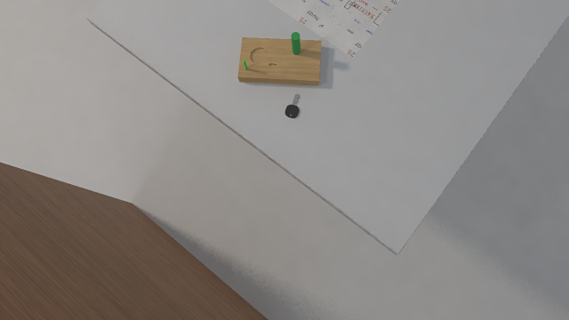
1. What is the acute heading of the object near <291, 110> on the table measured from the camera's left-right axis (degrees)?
72
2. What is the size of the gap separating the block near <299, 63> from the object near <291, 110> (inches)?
0.7
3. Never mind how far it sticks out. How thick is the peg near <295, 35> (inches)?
0.6
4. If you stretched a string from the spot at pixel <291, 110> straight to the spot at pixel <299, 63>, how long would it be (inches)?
3.5
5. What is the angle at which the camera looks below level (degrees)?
76
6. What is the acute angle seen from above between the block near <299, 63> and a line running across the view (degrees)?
4
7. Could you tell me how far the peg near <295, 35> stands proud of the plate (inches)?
2.2
